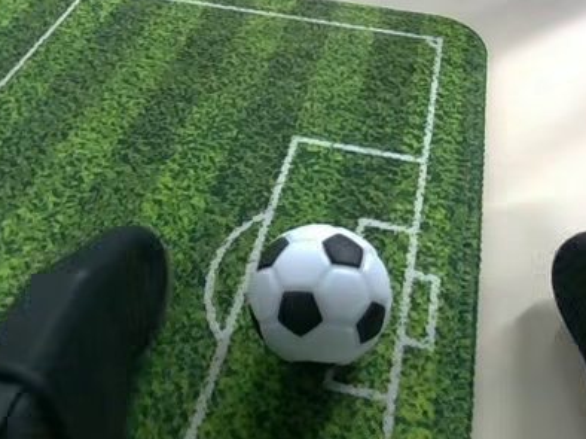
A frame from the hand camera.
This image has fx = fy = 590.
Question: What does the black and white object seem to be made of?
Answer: It seems to be made of smooth plastic or foam.

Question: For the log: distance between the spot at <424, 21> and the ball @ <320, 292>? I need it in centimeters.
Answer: 12.1

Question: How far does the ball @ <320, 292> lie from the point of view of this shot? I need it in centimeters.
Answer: 8.2

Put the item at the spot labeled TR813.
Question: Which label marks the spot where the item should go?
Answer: The item should go at the spot labeled TR813.

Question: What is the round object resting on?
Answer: A mat printed like a soccer field

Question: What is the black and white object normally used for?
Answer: Playing soccer

